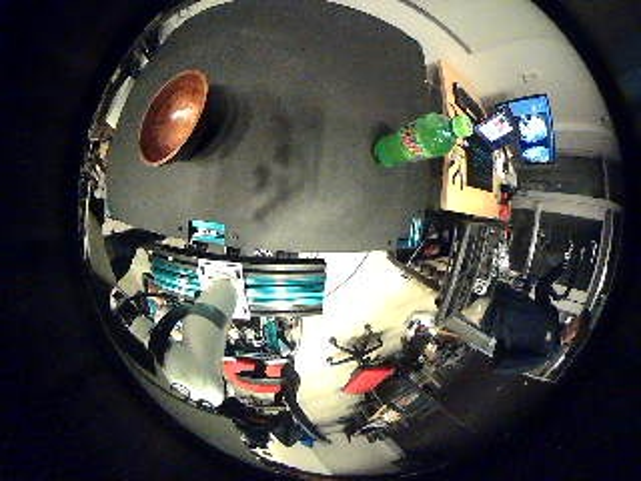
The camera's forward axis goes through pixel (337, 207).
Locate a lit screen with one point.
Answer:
(529,129)

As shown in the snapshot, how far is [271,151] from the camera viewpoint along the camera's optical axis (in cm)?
27.1

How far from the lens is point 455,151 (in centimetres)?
48.0

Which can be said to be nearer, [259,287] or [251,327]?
[259,287]

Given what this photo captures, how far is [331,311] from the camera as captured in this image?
123.4cm

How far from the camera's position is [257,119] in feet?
0.833

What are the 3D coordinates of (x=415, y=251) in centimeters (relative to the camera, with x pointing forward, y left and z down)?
(123.1, -58.1, 39.7)

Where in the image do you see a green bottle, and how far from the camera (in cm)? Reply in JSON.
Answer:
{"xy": [419, 139], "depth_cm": 20.7}

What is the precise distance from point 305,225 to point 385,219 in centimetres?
19.7

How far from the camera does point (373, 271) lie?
1352 millimetres

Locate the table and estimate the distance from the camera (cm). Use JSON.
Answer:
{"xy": [299, 121], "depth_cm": 28.6}

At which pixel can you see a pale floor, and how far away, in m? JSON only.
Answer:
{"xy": [381, 289], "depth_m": 1.409}

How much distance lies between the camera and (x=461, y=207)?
533 mm

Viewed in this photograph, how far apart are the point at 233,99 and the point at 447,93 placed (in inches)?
30.33

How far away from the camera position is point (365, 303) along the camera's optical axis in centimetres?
135.9

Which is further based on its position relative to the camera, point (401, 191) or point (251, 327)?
point (251, 327)

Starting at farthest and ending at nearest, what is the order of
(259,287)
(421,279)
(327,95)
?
1. (421,279)
2. (259,287)
3. (327,95)

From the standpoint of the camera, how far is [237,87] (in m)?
0.226

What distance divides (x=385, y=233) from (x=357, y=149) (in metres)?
0.220

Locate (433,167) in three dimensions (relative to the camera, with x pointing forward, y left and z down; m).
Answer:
(0.947, -0.584, -0.270)

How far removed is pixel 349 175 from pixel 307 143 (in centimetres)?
11.5
